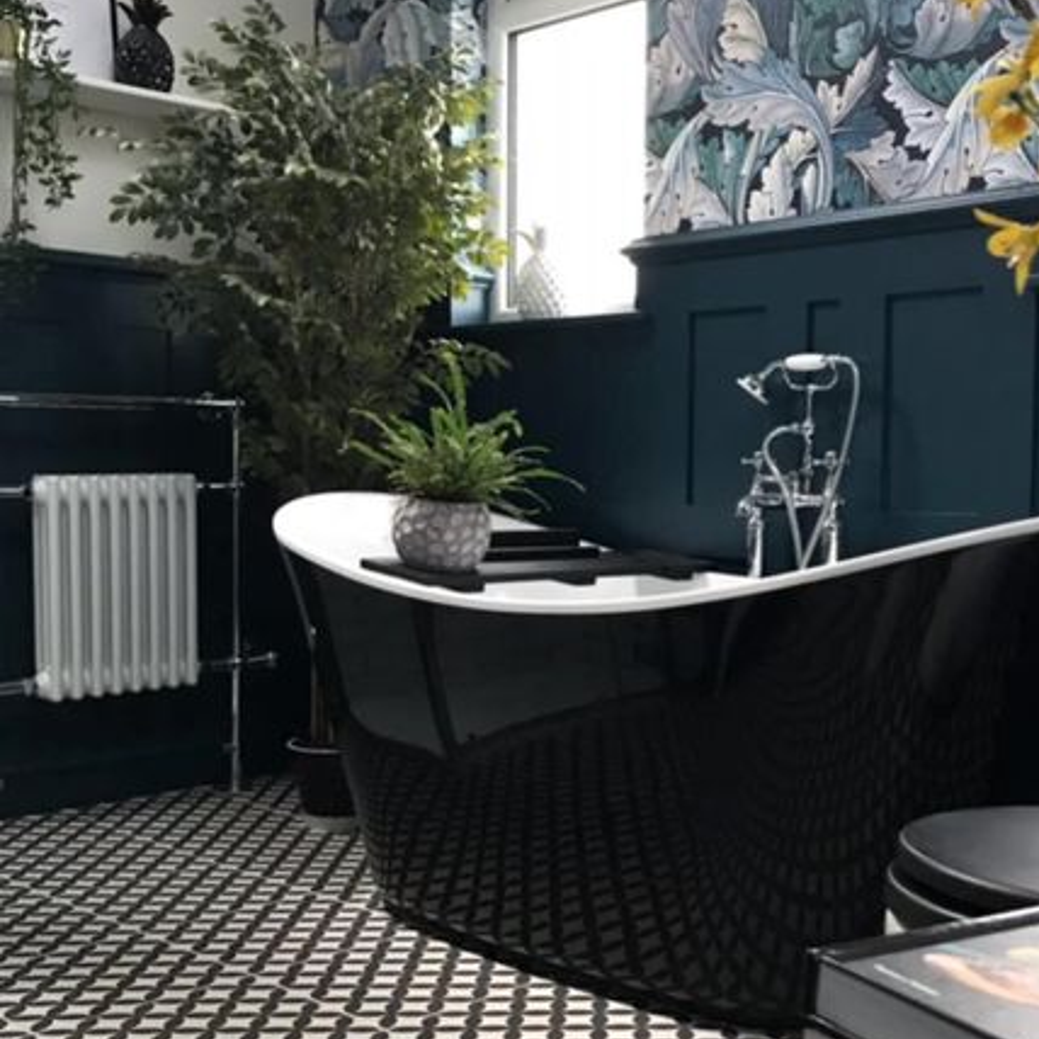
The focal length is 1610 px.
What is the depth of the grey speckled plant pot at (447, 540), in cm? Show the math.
Endpoints: (390, 535), (490, 535)
True span: about 19.7 cm
Apparent span = 490 - 390 = 100 px
Distance from the camera = focal length * true span / apparent span = 1610 * 19.7 / 100 = 317.2 cm
